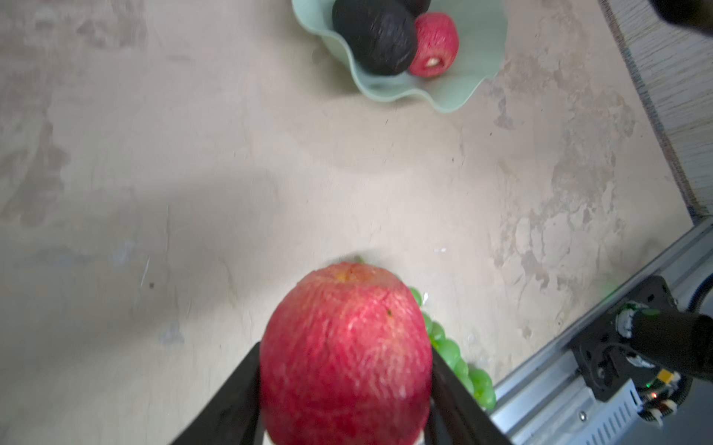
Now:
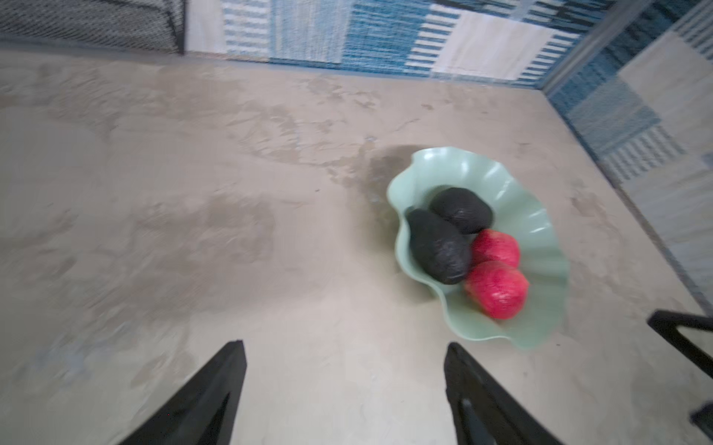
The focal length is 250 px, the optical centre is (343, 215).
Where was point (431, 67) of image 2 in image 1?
out of view
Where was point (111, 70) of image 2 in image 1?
out of view
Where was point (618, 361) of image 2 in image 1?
[546, 147]
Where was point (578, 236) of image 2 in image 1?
[535, 30]
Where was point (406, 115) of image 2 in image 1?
out of view
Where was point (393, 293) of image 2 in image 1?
[310, 84]
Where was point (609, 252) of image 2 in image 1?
[564, 47]
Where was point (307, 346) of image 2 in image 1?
[207, 137]
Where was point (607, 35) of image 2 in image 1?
out of view
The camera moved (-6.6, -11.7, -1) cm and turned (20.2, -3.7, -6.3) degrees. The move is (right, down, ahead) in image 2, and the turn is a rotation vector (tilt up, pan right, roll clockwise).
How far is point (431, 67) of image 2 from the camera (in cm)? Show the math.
Same point in image 1: out of view, so can't triangulate
Depth by eye ≈ 53.8 cm
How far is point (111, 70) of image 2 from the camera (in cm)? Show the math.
Same point in image 1: out of view, so can't triangulate
Depth by eye ≈ 33.4 cm
